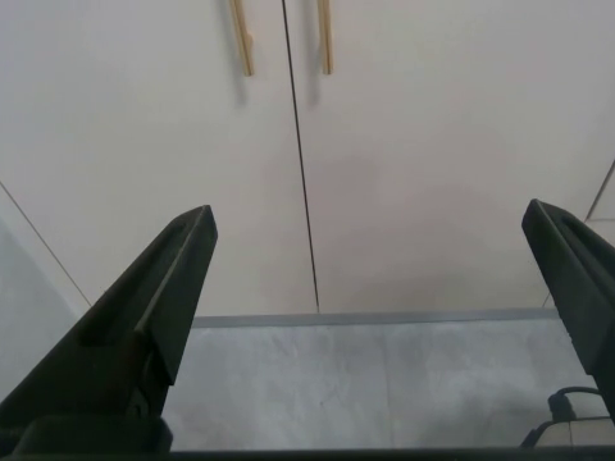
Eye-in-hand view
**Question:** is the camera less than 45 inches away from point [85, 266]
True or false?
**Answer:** true

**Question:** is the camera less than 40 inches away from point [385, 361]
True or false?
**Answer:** true

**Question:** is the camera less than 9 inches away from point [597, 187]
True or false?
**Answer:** false

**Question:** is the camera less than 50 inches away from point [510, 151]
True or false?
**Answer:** true

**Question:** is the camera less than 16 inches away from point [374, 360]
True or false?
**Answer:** false

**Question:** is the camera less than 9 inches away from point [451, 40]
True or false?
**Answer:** false

